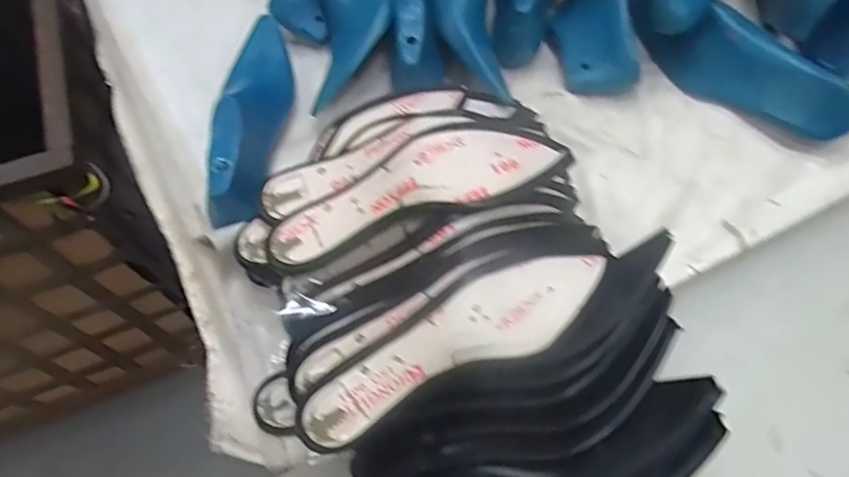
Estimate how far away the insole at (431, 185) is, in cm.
44.7
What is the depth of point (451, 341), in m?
0.372
